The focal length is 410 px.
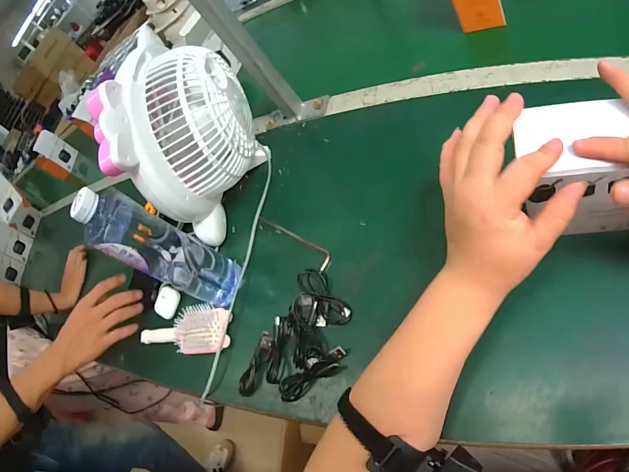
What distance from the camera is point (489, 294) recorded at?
0.267 meters

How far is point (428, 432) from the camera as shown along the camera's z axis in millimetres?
276

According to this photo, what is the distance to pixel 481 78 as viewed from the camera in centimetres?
44.3

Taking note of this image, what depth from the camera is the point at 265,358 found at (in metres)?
0.434

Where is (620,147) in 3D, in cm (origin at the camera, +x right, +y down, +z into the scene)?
(19.4, -6.3, 20.4)

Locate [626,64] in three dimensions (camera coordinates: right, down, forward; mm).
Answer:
(356, -220, 347)

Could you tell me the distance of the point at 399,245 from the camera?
1.330ft

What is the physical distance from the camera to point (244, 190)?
581 millimetres

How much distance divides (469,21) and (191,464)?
1378 mm

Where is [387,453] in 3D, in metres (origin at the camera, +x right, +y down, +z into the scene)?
(0.046, 0.160, 0.264)

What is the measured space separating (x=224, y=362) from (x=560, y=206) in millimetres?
410

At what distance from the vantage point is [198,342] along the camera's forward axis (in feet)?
1.597

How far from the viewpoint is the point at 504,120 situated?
25.0 cm

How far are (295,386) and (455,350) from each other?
187mm

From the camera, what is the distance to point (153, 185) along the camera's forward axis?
42.4 centimetres
